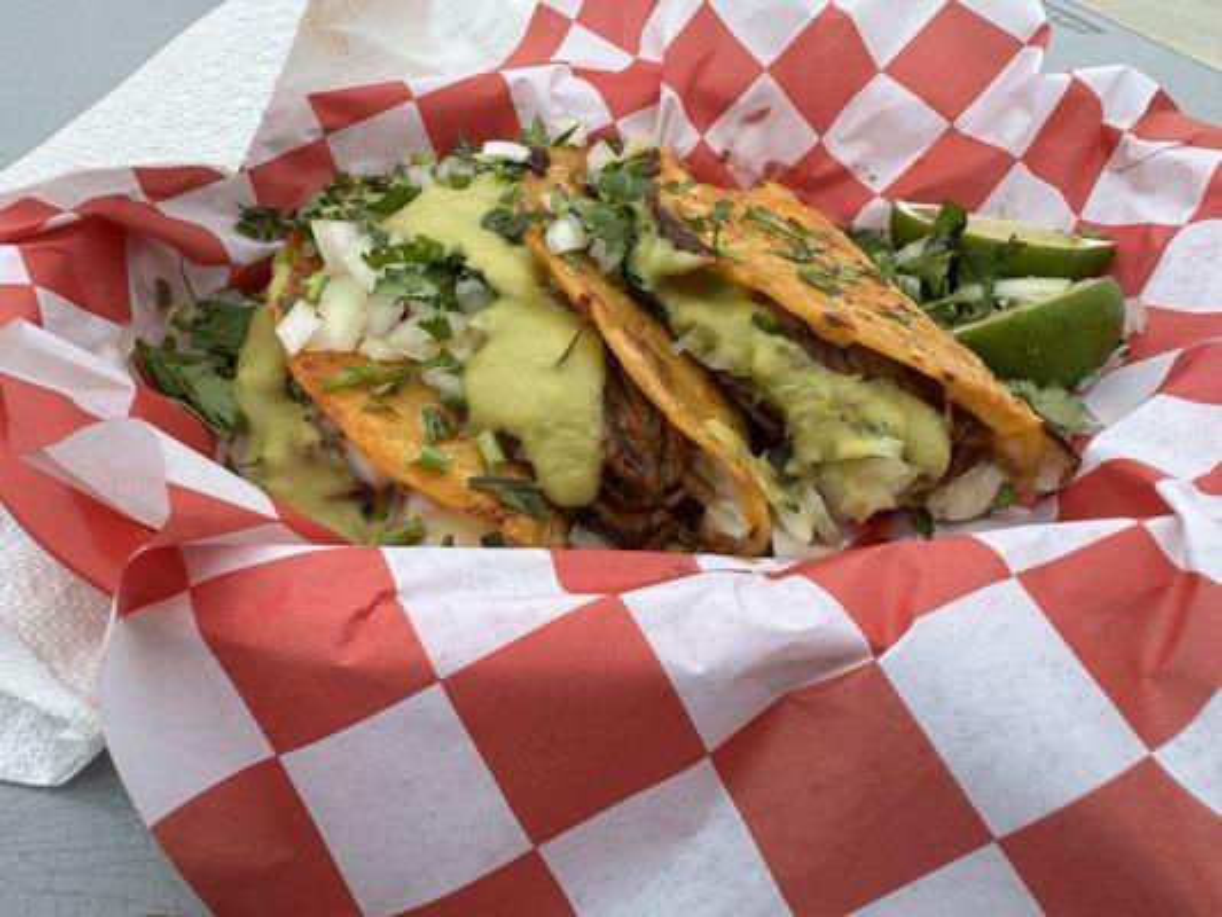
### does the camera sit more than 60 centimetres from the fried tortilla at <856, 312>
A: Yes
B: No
B

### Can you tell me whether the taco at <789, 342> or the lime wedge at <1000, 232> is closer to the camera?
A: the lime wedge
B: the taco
B

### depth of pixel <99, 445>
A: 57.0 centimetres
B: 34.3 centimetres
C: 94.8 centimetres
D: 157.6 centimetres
B

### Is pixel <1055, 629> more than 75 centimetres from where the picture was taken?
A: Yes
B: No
B

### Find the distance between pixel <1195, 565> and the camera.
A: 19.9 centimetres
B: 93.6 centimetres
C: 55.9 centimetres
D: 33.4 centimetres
D

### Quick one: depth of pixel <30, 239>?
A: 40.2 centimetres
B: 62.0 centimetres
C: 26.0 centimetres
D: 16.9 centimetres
A

